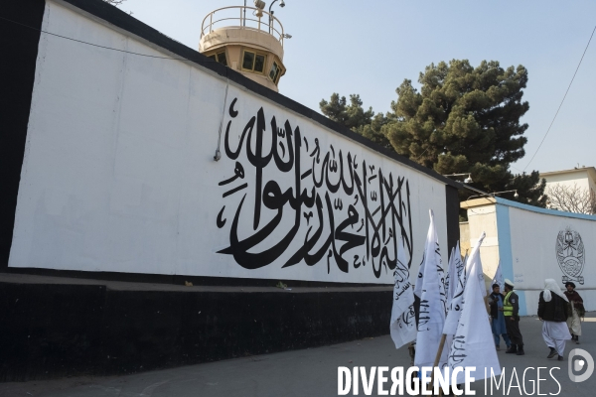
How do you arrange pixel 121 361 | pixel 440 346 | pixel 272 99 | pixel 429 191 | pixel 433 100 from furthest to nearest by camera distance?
1. pixel 433 100
2. pixel 429 191
3. pixel 272 99
4. pixel 121 361
5. pixel 440 346

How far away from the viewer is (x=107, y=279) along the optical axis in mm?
6547

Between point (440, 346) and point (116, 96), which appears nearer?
point (440, 346)

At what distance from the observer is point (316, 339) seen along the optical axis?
9273mm

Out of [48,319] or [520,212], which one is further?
[520,212]

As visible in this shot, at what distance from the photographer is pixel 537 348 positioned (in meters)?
9.77

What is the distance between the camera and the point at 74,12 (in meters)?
6.51

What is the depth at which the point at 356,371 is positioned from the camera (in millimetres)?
6871

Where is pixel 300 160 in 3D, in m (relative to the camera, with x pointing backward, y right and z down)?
(-10.41, 0.05, -0.82)

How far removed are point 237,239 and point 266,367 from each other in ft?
7.85

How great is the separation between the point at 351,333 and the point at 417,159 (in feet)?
57.6

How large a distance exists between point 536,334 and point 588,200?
92.3 ft

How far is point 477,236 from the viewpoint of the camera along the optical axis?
18.6m

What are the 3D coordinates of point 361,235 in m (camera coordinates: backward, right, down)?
(-12.08, 1.57, 0.93)

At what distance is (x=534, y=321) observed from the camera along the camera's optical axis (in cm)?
1608

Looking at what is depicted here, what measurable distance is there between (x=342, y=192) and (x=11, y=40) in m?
7.51

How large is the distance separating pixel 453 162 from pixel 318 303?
1708 cm

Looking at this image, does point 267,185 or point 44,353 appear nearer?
point 44,353

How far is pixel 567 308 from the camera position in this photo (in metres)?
8.67

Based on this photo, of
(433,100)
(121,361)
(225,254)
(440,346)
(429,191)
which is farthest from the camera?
(433,100)

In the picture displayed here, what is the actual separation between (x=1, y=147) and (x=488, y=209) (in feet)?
52.9

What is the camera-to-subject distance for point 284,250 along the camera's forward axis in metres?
9.59

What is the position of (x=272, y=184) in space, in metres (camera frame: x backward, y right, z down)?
(-9.43, -0.49, -0.28)
